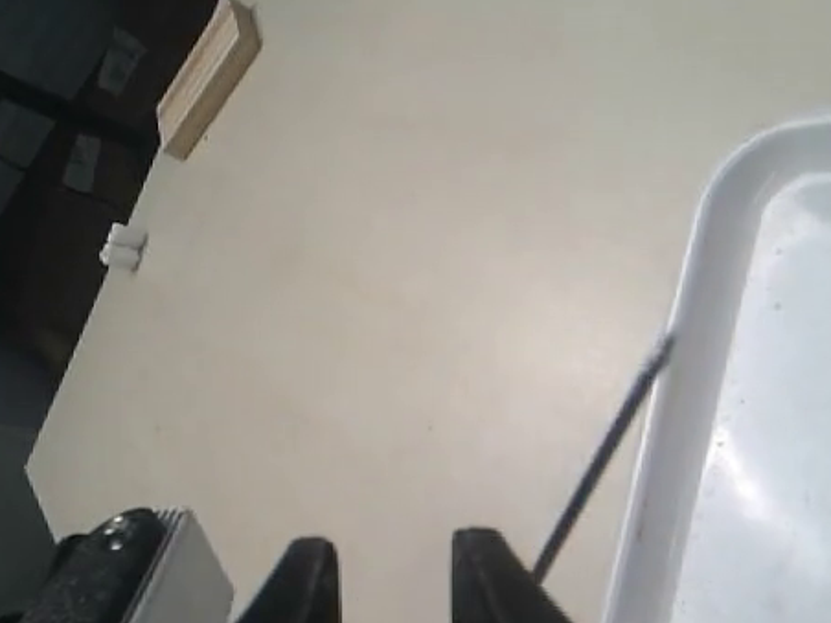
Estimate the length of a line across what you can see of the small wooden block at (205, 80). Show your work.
True span ~ 11.8 cm
Edge pixels: (163, 151), (249, 10)
Span in the image = sqrt((249 - 163)**2 + (151 - 10)**2) = 165 px
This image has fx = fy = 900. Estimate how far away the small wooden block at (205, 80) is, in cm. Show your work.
Distance = focal length * true span / span in the image = 900 * 11.8 / 165 = 64.4 cm
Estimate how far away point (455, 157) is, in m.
0.417
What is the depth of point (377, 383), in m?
0.419
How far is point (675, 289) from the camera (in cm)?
30.2
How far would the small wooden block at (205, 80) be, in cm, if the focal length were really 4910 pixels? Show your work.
Distance = focal length * true span / span in the image = 4910 * 11.8 / 165 = 351.1 cm
